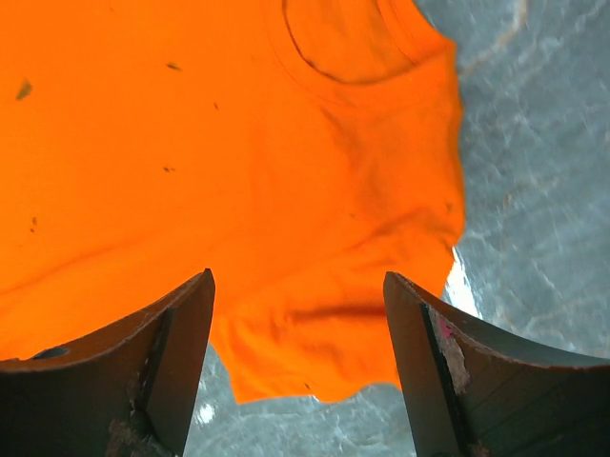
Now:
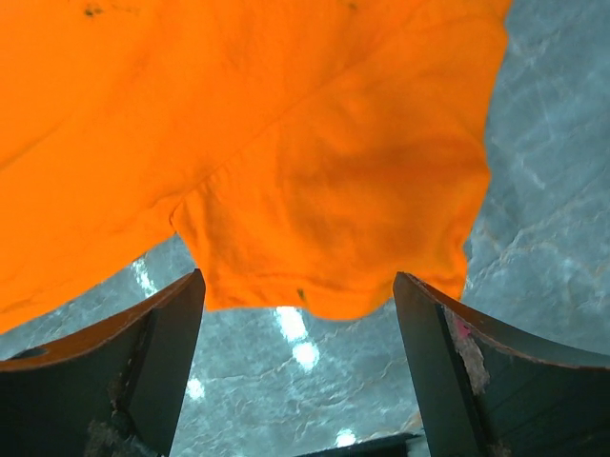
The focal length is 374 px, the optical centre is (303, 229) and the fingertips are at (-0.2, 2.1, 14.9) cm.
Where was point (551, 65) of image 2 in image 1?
[560, 195]
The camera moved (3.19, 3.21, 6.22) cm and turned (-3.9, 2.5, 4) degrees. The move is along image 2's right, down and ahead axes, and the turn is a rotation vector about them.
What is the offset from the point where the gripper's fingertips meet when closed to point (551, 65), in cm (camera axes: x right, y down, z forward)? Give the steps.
Same point in image 1: (560, 195)
Lens distortion: small
Corrected for the turn = (560, 195) rotated by (3.9, -2.5, -4) degrees = (535, 153)
Disparity in y = 153 − 65 = 88 px
Pixels from centre = 153 − 229 = -76 px
Depth = (focal length × move down − pixels from centre × move ahead) / disparity = (374 × 3.21 − (-76) × 6.22) / 88 = (1200.54 − (-472.72)) / 88 = 1673.26 / 88 = 19.0 cm
Right of the camera ≈ 12.8 cm
Down from the camera ≈ -8.5 cm
From the fingertips = (right, down, depth) − fingertips = (12.8, -8.5, 19.0) − (-0.2, 2.1, 14.9) = (13.0, -10.6, 4.1) cm
If I closed now, would that point be between the fingertips? no
